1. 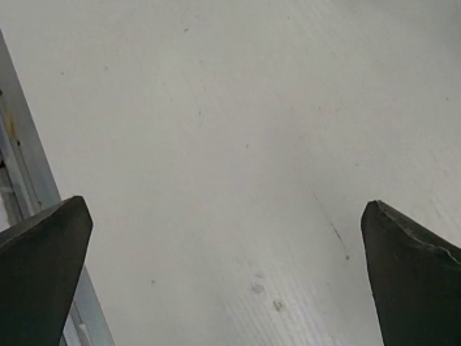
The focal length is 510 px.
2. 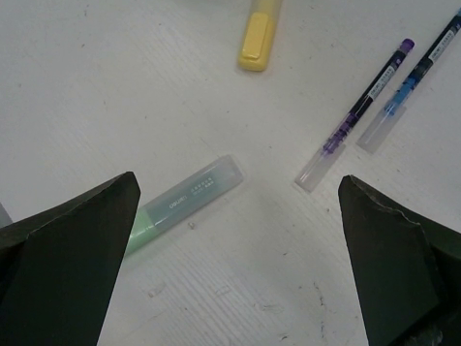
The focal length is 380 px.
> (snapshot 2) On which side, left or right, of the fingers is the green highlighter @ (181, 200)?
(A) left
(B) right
A
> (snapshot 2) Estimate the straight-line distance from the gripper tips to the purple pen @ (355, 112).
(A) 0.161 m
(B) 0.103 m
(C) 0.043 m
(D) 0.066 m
A
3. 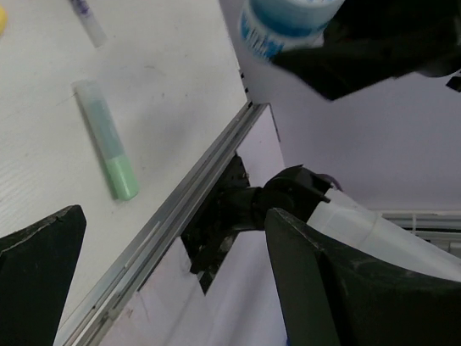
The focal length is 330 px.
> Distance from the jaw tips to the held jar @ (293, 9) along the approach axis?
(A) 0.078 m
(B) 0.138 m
B
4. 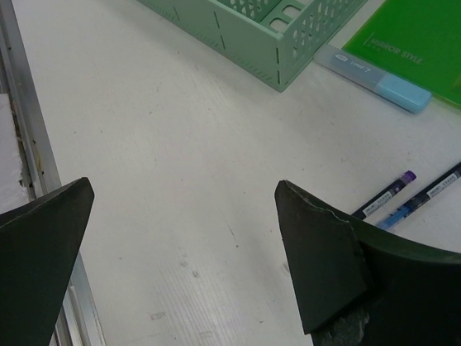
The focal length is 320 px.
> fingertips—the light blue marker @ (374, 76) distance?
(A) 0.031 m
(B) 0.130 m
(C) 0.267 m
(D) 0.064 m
C
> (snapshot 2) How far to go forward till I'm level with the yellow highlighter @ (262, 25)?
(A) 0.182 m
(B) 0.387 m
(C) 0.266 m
A
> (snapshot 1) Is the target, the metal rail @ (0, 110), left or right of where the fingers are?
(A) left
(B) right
A
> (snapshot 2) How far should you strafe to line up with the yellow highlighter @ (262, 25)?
right: 0.011 m
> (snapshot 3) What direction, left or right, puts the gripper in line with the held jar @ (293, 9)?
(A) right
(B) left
A
